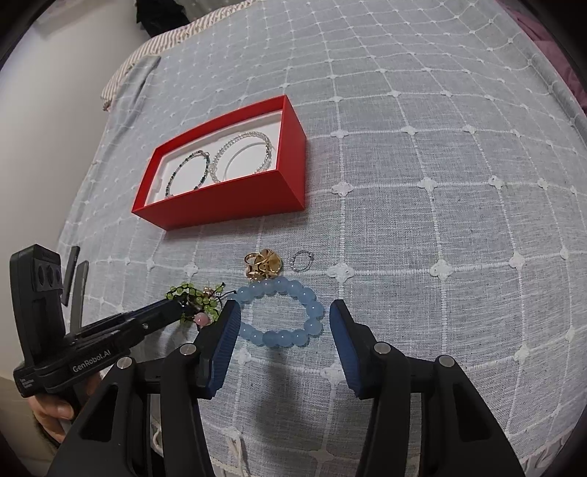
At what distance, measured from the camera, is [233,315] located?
0.107m

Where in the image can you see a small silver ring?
(302, 260)

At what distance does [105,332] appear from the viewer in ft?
0.379

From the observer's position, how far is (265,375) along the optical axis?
144mm

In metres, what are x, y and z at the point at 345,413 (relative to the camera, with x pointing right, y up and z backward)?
(0.038, -0.109, -0.114)

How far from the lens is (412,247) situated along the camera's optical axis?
0.140m

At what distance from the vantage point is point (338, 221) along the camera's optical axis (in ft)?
0.553

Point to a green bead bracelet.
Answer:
[191,294]

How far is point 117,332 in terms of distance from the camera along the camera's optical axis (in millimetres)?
116

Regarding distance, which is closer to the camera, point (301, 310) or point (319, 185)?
point (301, 310)

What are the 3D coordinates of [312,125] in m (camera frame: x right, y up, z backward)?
(0.027, 0.133, -0.220)

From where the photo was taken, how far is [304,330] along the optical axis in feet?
0.485

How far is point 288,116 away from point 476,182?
169 mm

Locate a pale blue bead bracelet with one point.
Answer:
(283, 312)

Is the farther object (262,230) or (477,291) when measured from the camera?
(262,230)

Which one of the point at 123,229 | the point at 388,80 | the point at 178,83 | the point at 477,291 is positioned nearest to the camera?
the point at 477,291

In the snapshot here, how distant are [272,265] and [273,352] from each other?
6.5 cm

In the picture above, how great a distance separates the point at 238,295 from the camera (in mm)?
177

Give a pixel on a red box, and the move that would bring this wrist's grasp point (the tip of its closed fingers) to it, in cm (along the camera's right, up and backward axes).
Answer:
(228, 205), offset (-5.1, 7.2, -5.6)

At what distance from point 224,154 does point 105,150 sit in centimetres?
69.0

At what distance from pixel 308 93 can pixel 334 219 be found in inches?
7.92
